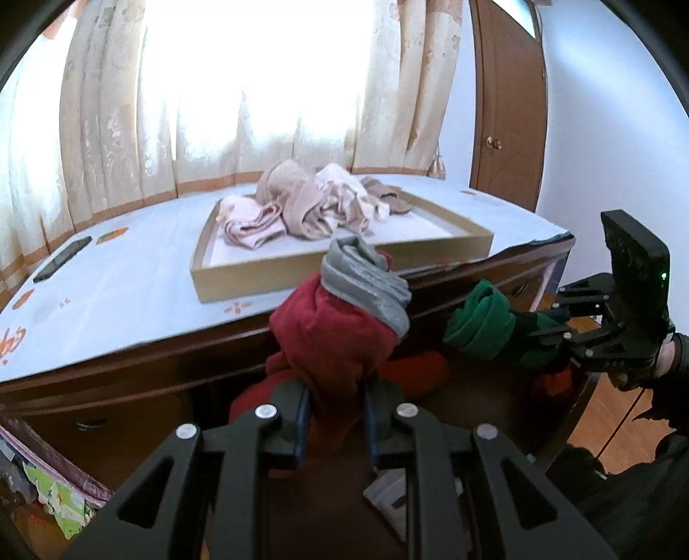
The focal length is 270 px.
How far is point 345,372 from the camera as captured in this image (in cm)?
8.9

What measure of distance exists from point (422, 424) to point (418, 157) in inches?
33.27

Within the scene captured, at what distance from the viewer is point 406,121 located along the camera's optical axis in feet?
2.045

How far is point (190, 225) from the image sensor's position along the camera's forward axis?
12.66 inches

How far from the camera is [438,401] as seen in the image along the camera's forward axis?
0.254m

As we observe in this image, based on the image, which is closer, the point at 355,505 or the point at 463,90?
the point at 355,505

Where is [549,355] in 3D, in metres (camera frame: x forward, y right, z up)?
(0.156, 0.172, -0.049)

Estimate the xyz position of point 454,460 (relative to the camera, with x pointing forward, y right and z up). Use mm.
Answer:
(62, 35, -50)

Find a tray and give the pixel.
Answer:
(302, 276)

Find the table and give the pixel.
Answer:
(108, 293)

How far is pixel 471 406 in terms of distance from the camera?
0.804ft

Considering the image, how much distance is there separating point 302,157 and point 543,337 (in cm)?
62.7

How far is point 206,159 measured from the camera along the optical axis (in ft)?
1.619

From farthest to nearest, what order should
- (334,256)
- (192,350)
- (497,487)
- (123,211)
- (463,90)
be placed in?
(463,90)
(123,211)
(192,350)
(334,256)
(497,487)

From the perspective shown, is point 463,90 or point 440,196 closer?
point 440,196

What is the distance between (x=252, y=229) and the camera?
24.0cm

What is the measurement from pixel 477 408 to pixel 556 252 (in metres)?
0.346

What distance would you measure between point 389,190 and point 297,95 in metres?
0.381

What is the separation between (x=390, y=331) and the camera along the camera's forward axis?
0.094 metres
